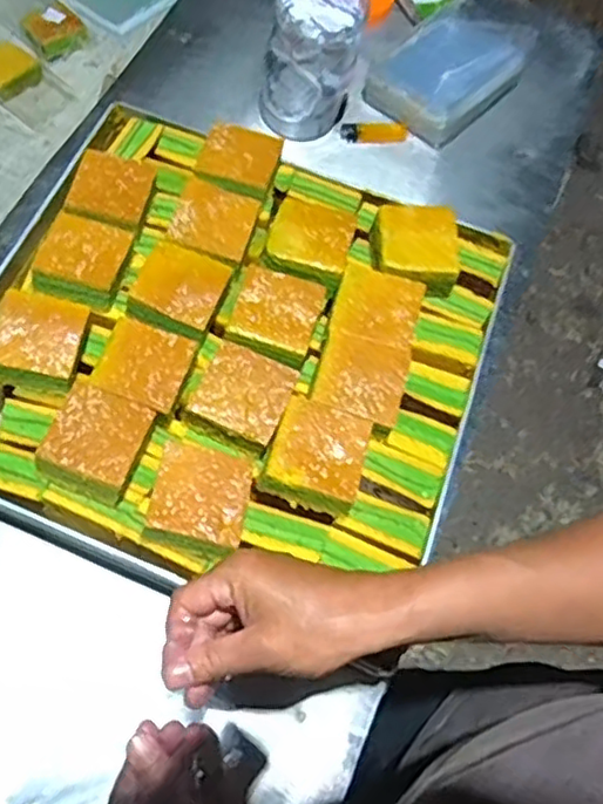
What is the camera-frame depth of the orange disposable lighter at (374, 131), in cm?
87.9
